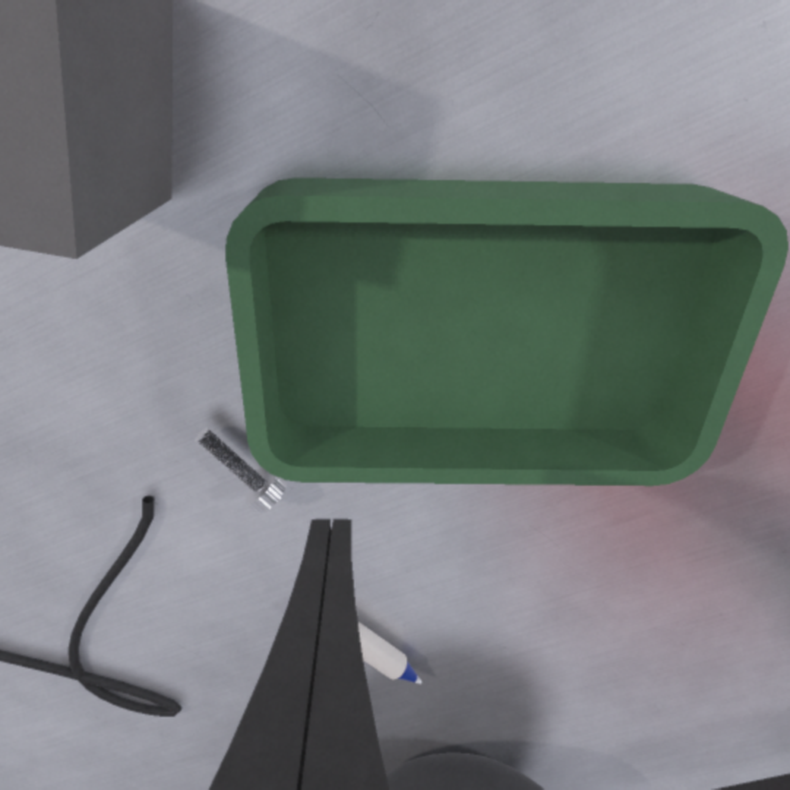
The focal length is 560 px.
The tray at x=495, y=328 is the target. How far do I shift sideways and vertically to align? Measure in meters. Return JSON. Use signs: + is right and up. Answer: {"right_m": 0.060, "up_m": 0.021}
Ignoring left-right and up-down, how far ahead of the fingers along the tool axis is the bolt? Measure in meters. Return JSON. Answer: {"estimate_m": 0.092}
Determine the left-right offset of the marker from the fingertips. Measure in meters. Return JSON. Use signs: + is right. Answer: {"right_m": 0.017}
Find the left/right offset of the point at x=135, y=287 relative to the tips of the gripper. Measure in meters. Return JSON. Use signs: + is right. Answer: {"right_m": -0.081}
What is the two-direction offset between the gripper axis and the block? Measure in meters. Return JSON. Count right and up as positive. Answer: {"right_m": -0.067, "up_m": 0.097}
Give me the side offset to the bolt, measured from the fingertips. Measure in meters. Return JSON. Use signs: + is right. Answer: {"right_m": -0.041}
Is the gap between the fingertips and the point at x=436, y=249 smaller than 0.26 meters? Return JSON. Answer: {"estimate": true}
